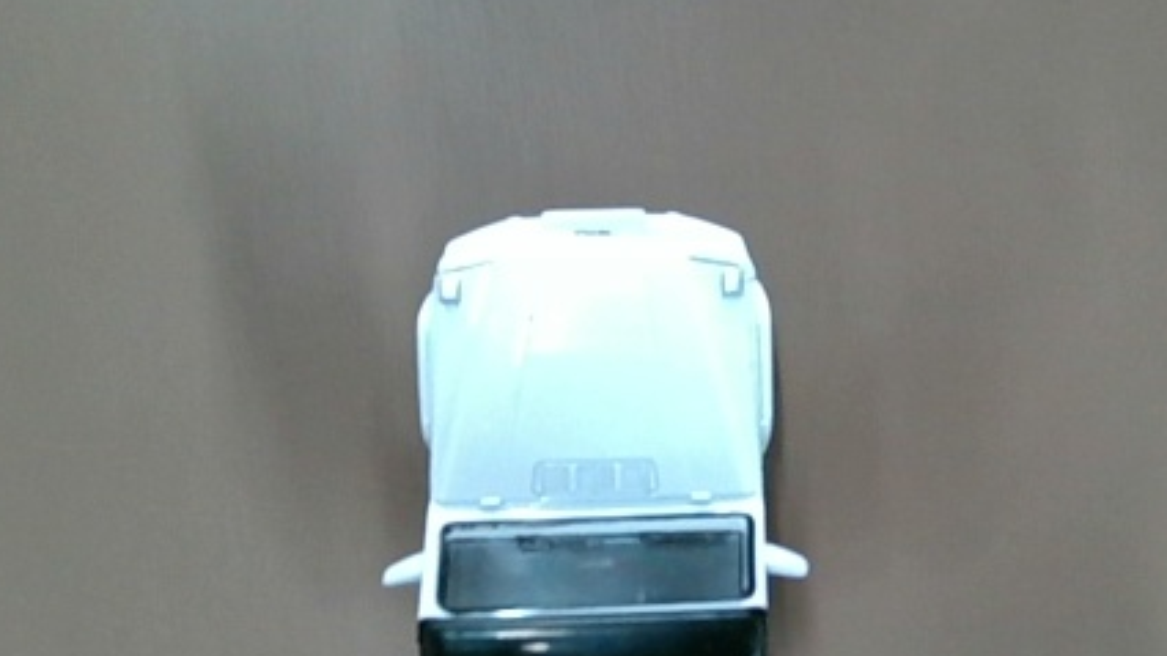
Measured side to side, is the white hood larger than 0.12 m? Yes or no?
no

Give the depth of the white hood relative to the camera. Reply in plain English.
The distance between the camera and the white hood comes out to 0.146 m.

